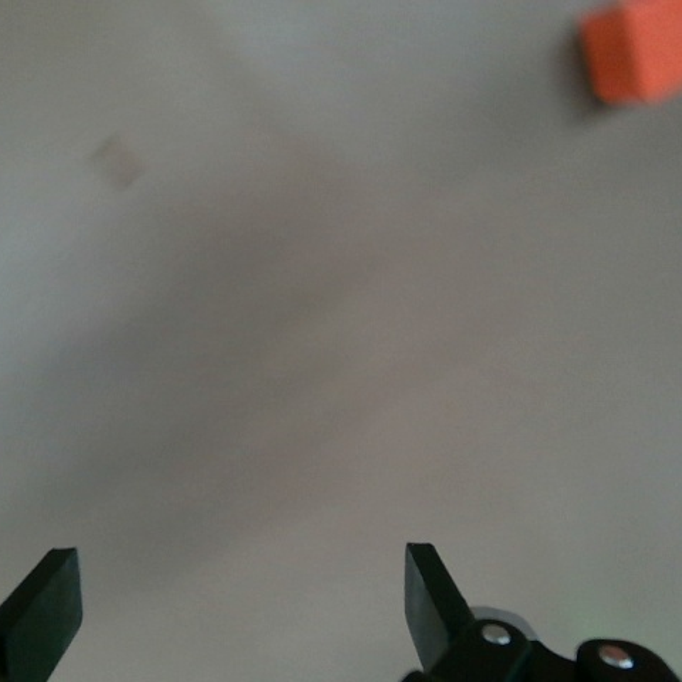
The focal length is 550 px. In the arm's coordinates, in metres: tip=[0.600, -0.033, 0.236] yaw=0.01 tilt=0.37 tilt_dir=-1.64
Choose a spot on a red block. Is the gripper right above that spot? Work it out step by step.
Red block: pixel (650, 49)
Where the gripper would land: (273, 285)
Offset right in the picture ≈ 0.195 m
Offset up in the picture ≈ 0.138 m
Picture right, in the arm's axes = (cos(yaw), sin(yaw)) = (cos(0.01), sin(0.01)) = (1.000, 0.010)
Picture up, in the arm's axes = (-sin(yaw), cos(yaw)) = (-0.010, 1.000)
Move = offset right * picture right + offset up * picture up = 0.195 * (1.000, 0.010) + 0.138 * (-0.010, 1.000) = (0.194, 0.140) m
Goal = tip + move = (0.600, -0.033) + (0.194, 0.140) = (0.794, 0.107) m
Length of the move = sqrt(0.194^2 + 0.140^2) = 0.239 m
Lined up (within 0.02 m)? 0.239 >= 0.02, so no
